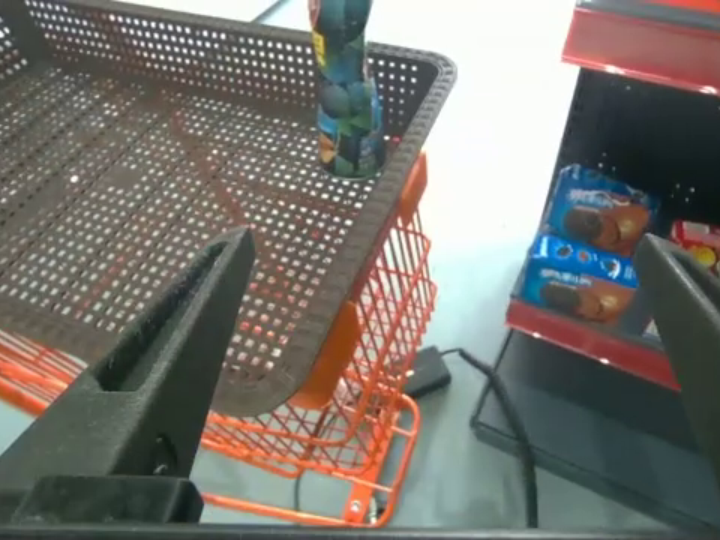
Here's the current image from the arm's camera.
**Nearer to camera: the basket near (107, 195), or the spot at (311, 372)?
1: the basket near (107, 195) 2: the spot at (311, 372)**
2: the spot at (311, 372)

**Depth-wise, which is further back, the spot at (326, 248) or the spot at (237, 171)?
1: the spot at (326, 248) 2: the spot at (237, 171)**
2: the spot at (237, 171)

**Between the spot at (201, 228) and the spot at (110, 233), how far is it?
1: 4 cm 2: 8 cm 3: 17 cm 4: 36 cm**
2: 8 cm

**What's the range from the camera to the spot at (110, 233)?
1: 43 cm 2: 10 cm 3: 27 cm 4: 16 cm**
1: 43 cm

